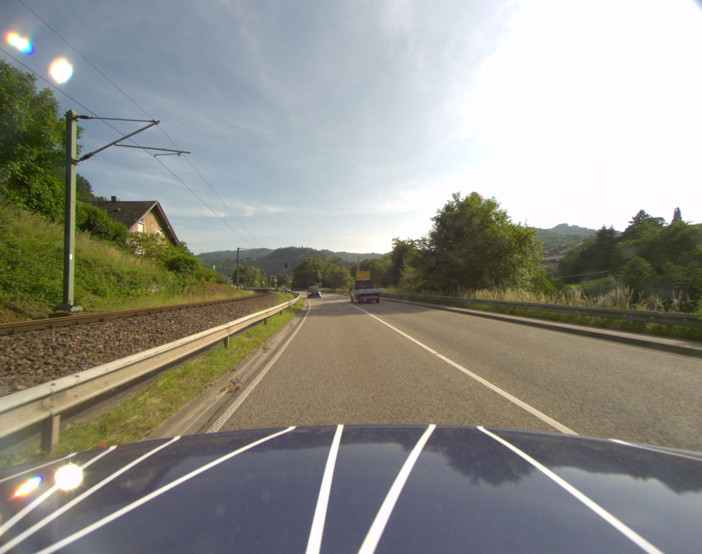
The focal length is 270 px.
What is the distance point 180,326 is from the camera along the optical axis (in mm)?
7976

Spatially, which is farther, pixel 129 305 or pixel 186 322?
pixel 129 305

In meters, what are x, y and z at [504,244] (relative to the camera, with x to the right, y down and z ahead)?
(10.32, -2.12, 18.79)

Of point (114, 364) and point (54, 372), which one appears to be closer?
point (54, 372)

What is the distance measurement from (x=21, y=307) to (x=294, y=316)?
10.6m

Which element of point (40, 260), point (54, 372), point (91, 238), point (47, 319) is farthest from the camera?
point (91, 238)

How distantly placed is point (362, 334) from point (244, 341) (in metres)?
4.05

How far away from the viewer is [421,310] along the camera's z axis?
59.4 ft

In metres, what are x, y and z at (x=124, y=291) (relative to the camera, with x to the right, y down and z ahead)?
(-15.40, 0.98, 17.87)

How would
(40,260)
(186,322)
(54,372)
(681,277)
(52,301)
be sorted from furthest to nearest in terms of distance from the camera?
(681,277) → (40,260) → (52,301) → (186,322) → (54,372)

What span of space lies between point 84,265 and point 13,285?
645 cm

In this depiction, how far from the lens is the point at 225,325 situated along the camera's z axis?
10.1 m

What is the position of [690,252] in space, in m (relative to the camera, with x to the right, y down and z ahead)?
(79.59, -5.46, 67.23)

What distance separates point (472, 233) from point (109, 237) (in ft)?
101

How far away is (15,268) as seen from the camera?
34.6ft

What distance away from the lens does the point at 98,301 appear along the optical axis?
13.3 m

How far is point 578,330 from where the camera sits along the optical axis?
29.1 feet

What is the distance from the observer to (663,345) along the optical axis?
6.65 m

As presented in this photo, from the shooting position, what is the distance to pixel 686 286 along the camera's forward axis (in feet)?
187

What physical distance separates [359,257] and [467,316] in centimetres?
4830

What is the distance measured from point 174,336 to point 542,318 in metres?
13.1

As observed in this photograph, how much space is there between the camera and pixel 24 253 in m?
11.8
